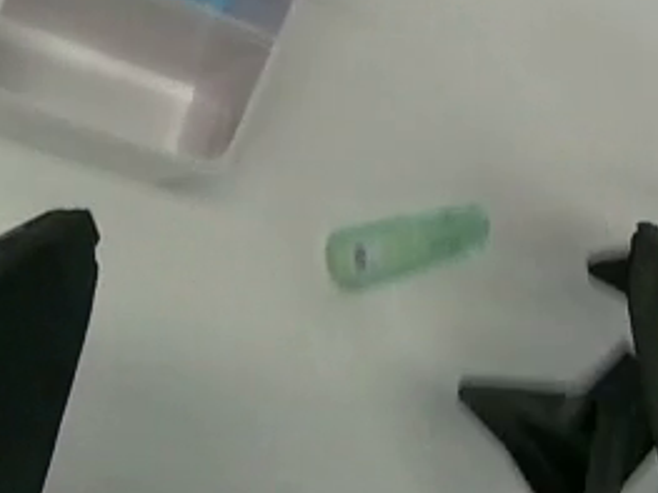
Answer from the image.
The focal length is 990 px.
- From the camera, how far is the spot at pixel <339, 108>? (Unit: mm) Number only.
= 464
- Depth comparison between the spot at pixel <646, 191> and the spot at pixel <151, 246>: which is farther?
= spot at pixel <646, 191>
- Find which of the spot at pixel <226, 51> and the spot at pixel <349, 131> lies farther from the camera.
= spot at pixel <349, 131>
